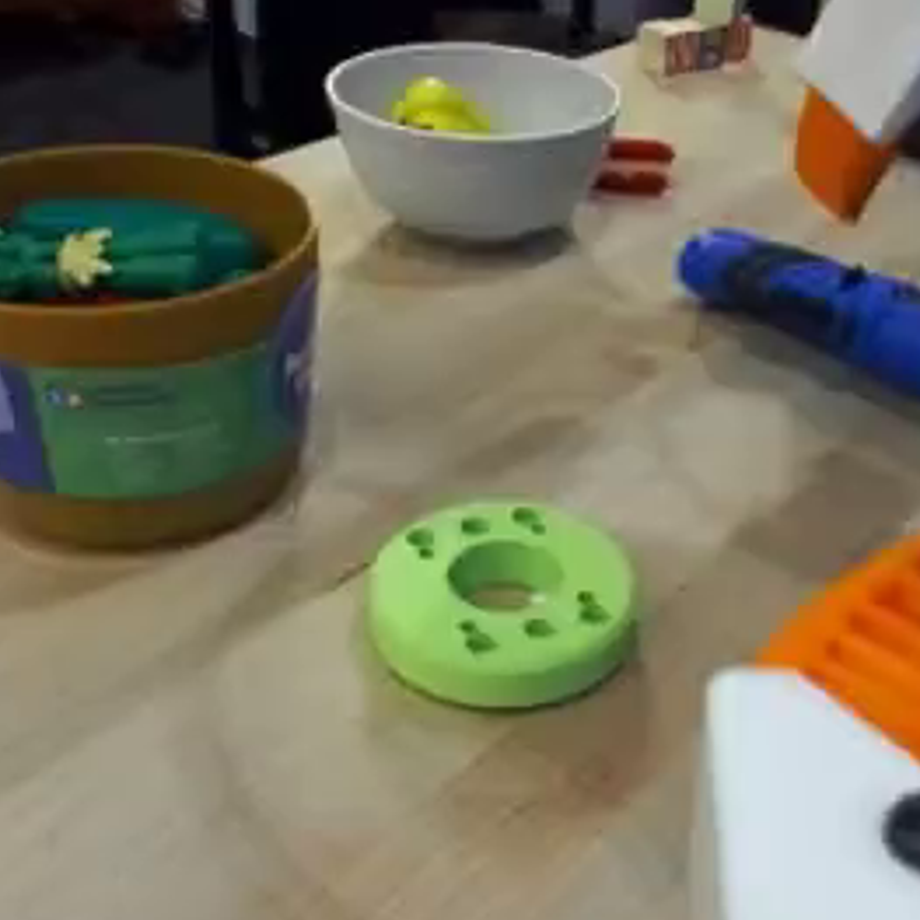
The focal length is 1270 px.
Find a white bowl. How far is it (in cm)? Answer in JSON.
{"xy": [498, 187], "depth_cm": 62.1}
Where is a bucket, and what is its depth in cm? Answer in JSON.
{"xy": [117, 407], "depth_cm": 40.3}
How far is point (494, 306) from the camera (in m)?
0.620
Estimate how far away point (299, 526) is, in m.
0.465
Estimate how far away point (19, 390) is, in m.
0.395
